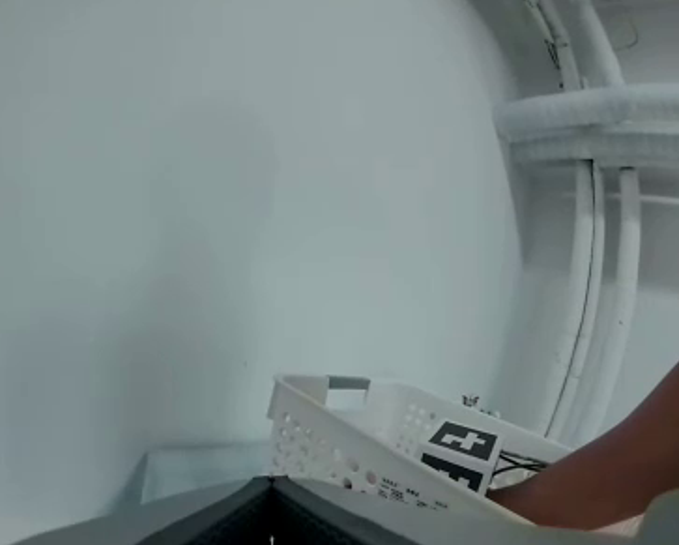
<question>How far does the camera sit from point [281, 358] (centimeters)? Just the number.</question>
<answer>53.5</answer>
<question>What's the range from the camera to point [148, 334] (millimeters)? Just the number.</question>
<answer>374</answer>
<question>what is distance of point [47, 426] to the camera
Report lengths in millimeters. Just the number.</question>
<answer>247</answer>
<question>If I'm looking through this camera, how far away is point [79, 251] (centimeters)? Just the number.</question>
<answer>31.0</answer>
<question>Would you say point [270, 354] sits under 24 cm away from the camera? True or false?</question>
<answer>False.</answer>
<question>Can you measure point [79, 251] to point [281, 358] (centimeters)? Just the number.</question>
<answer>40.9</answer>
